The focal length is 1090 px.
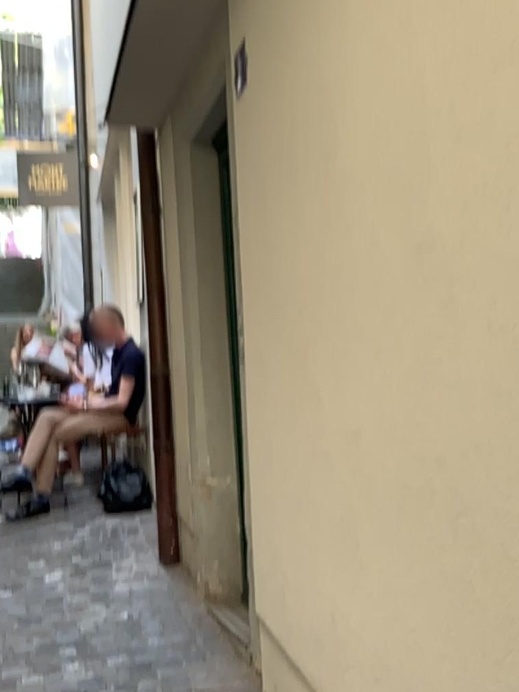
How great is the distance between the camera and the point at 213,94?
445cm

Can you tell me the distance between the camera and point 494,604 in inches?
67.8

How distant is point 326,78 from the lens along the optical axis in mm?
2611

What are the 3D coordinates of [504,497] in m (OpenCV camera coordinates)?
(0.38, 0.23, 1.67)

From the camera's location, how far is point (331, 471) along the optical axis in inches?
105

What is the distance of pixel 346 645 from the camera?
2596mm

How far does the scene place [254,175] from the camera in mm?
3424

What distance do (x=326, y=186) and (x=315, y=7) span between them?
0.45 meters

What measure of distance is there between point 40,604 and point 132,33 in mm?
2451

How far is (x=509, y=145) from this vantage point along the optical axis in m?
1.62

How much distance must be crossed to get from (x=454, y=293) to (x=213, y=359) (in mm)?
2986

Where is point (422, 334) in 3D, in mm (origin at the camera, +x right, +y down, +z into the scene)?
(303, -22, 2014)

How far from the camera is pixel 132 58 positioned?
464 cm

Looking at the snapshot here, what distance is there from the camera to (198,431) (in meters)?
4.95

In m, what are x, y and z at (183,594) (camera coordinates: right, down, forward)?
(-0.34, 1.12, 4.90)
